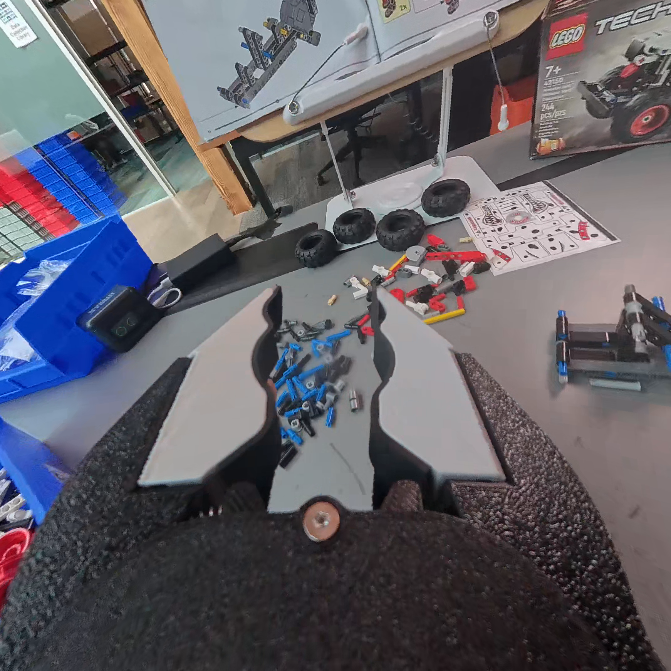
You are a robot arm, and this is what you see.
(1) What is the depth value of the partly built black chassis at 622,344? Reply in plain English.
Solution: Seen from the camera, the partly built black chassis at 622,344 lies at a depth of 19.9cm.
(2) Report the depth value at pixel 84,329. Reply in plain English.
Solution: The camera sees pixel 84,329 at a depth of 39.4cm.
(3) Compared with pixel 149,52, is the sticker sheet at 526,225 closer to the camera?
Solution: Yes.
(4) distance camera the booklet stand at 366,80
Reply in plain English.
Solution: The distance from the camera to the booklet stand at 366,80 comes out to 28.0cm.
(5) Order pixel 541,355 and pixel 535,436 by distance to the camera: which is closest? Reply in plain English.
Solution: Pixel 541,355 and pixel 535,436 differ in depth, and the closer of them is pixel 535,436.
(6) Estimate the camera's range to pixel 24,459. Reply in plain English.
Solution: In this image, the depth of pixel 24,459 is roughly 22.1cm.
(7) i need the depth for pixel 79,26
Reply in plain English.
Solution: Pixel 79,26 has a depth from the camera of 397.3cm.
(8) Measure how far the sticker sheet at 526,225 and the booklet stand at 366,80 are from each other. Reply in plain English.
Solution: Taking depth into account, the sticker sheet at 526,225 and the booklet stand at 366,80 are 21.5cm apart.
